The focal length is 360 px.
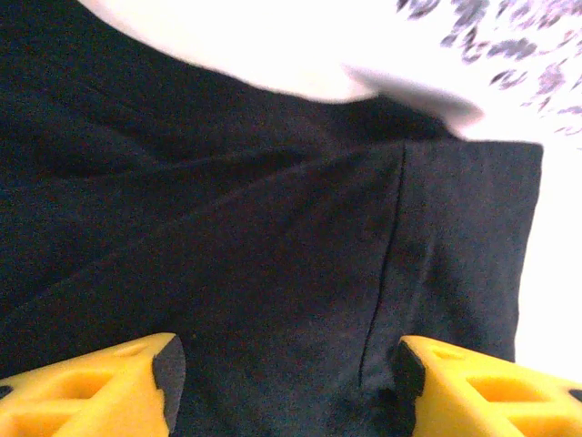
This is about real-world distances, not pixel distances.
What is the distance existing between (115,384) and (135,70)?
0.089 meters

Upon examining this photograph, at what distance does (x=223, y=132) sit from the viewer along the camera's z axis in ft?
0.395

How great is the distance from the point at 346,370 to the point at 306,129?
0.088 metres

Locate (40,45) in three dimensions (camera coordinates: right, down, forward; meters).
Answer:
(-0.067, -0.048, 0.097)

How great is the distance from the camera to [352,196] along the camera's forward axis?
0.133 m

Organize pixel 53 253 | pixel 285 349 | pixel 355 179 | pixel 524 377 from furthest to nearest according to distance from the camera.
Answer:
pixel 355 179, pixel 285 349, pixel 53 253, pixel 524 377

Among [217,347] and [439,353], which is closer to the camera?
[439,353]

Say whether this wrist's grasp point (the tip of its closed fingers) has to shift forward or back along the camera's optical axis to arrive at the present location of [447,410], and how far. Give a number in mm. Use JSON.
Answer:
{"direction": "back", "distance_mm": 29}

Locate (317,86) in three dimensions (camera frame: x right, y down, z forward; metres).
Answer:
(0.013, -0.055, 0.145)

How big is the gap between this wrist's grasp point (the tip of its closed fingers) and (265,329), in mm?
20

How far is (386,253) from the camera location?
0.444 ft

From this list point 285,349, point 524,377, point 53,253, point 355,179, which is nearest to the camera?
point 524,377

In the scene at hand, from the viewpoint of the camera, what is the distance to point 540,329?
0.215 meters

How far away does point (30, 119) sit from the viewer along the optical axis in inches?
3.67

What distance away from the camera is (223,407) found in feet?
0.343

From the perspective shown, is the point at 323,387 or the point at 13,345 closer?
the point at 13,345

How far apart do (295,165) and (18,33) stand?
8.7cm

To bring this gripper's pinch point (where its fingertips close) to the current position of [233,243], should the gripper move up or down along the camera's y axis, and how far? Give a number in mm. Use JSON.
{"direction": "up", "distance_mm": 27}

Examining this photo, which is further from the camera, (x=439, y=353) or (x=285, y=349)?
(x=285, y=349)

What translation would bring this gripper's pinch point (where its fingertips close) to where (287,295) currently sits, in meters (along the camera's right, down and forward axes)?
(0.000, -0.010, 0.024)

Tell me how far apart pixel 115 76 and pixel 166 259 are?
0.187 ft

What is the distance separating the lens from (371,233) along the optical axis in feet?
0.440

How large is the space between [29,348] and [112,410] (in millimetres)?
40

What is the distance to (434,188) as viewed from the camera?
14.4cm

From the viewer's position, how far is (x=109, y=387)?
0.211ft

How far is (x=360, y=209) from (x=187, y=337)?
0.074 meters

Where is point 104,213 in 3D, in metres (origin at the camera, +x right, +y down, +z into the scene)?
(-0.050, -0.002, 0.098)
